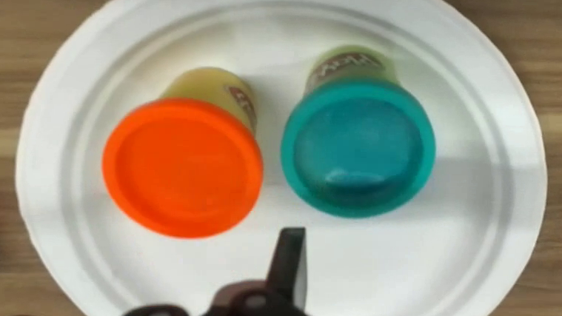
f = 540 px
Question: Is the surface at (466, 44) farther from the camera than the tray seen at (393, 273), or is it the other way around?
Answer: the tray seen at (393, 273)

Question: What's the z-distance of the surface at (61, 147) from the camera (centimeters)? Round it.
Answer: 22 cm

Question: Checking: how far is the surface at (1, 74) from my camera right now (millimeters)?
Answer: 227 mm

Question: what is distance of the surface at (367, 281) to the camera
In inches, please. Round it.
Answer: 11 in

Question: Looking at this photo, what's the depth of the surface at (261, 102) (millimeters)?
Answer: 226 mm

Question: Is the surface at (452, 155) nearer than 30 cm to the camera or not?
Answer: yes

